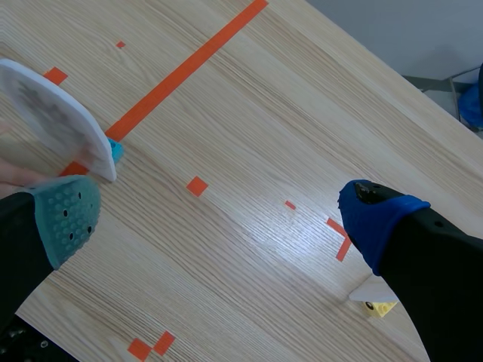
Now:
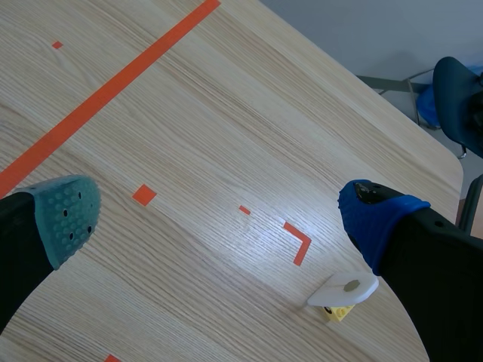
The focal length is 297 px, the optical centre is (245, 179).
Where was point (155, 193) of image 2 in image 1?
[207, 185]
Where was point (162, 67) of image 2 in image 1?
[214, 65]
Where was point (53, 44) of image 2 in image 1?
[117, 44]
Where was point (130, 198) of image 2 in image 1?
[184, 189]
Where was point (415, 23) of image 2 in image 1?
[461, 19]
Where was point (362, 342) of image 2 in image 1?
[403, 341]
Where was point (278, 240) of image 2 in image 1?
[321, 235]
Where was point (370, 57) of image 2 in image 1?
[410, 55]
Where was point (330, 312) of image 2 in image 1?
[372, 308]
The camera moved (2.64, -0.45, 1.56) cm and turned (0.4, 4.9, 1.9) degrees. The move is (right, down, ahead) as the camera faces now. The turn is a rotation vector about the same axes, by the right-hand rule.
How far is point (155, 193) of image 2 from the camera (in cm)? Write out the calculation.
Same point in image 1: (207, 185)
Lens distortion: small
Without the rotation = (207, 185) rotated by (-0.4, -4.9, -1.9) degrees = (181, 189)
Disparity in x = 181 - 155 = 26 px
Pixels from centre = 181 - 245 = -64 px
Depth = (focal length · move right - pixels from centre · move ahead) / disparity = (297 · 2.64 - (-64) · 1.56) / 26 = (784.08 - (-99.84)) / 26 = 883.92 / 26 = 34.0 cm
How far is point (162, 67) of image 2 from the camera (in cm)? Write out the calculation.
Same point in image 1: (214, 65)
Lens distortion: small
Without the rotation = (214, 65) rotated by (-0.4, -4.9, -1.9) degrees = (184, 67)
Disparity in x = 184 - 162 = 22 px
Pixels from centre = 184 - 245 = -61 px
Depth = (focal length · move right - pixels from centre · move ahead) / disparity = (297 · 2.64 - (-61) · 1.56) / 22 = (784.08 - (-95.16)) / 22 = 879.24 / 22 = 40.0 cm
